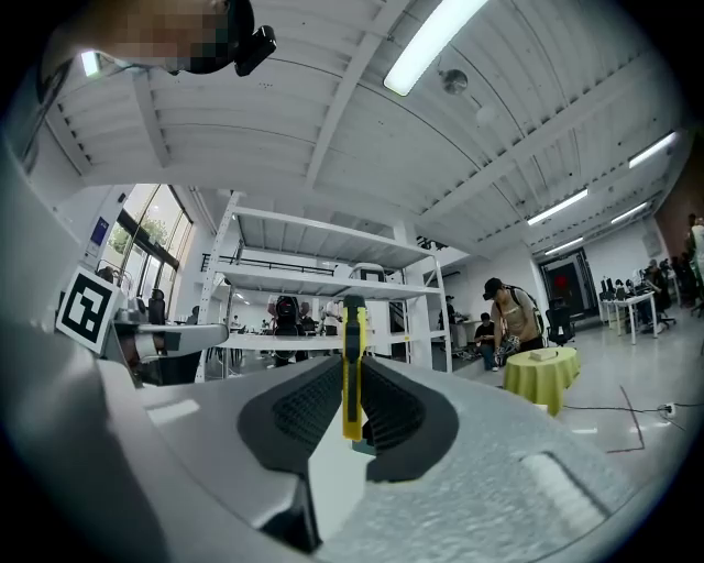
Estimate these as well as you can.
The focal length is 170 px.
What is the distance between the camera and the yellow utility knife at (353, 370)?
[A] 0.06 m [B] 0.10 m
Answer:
[B]
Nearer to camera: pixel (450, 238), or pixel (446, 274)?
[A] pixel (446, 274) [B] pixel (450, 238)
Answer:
[B]
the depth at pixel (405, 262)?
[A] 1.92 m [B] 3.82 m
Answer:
[A]
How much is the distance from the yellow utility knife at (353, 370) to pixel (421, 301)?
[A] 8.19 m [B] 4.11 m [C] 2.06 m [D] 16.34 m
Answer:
[C]
